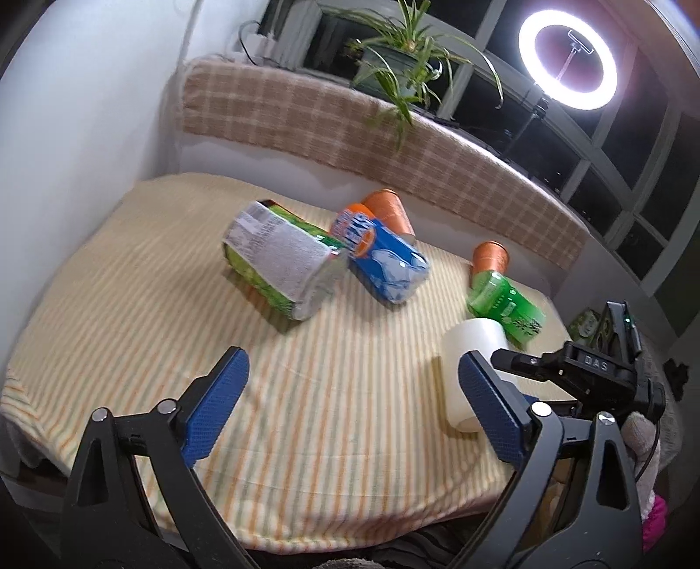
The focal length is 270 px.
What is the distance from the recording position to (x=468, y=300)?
38.0 cm

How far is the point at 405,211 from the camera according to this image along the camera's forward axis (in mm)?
477

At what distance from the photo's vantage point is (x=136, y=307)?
0.187m

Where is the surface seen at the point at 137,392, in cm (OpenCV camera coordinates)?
(-16.1, 8.7, 14.1)

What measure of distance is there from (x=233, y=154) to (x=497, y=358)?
1.584ft

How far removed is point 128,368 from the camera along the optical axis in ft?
0.490

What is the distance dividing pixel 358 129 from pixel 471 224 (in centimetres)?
28.1

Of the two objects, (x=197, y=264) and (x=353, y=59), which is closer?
(x=197, y=264)

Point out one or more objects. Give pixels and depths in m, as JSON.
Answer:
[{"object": "blue bottle", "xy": [381, 258], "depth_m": 0.295}, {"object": "striped tablecloth", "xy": [131, 307], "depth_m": 0.185}, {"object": "checked backrest", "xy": [350, 131], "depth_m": 0.385}, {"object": "green-labelled bottle", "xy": [285, 267], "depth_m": 0.210}, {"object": "green bottle", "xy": [503, 302], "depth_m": 0.332}]

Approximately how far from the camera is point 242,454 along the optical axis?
0.148 m

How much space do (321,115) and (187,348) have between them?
372mm

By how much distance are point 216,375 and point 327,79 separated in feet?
3.851

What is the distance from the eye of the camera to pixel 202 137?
0.380m

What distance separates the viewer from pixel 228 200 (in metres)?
0.354

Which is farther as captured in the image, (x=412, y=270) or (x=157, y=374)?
(x=412, y=270)

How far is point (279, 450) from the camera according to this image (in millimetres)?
161

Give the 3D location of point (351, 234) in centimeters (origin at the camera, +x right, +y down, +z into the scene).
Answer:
(0.1, -5.1, 31.9)

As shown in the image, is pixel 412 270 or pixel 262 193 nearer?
pixel 412 270
